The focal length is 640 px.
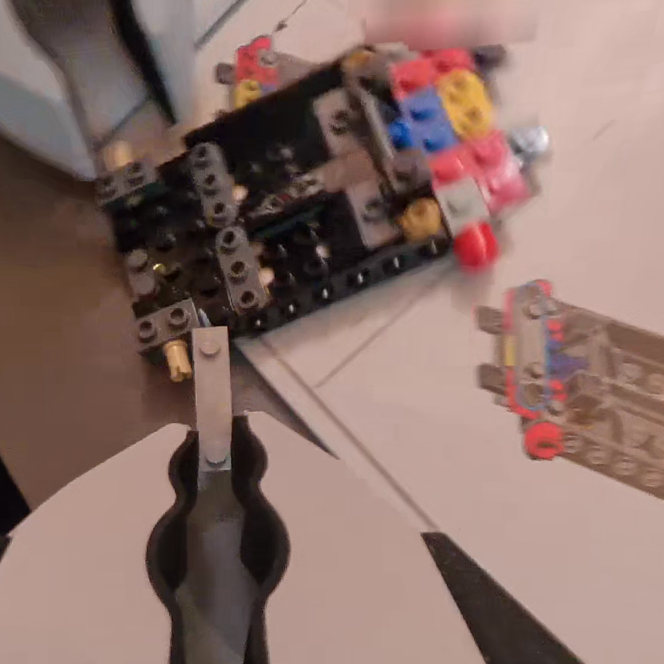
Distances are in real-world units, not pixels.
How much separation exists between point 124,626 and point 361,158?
0.12 m

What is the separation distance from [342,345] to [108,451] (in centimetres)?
6.6

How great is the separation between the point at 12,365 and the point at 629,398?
153mm

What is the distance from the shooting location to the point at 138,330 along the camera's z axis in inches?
6.14

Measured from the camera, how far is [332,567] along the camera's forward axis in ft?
0.28

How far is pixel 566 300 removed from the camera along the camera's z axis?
15.1cm

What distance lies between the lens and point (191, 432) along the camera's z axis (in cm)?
11.6

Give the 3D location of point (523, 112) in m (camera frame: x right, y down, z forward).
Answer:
(0.040, -0.046, 0.168)

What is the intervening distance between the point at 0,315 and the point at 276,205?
0.09 meters

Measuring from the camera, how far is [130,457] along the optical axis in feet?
0.35

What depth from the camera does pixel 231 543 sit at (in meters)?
0.14

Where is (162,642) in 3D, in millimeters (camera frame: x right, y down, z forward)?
(-20, 37, 69)

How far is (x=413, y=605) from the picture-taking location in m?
0.08

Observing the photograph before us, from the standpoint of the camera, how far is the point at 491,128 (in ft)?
0.53

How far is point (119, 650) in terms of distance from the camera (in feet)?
0.22

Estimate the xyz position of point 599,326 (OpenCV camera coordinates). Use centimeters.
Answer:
(5.3, 0.1, 14.8)
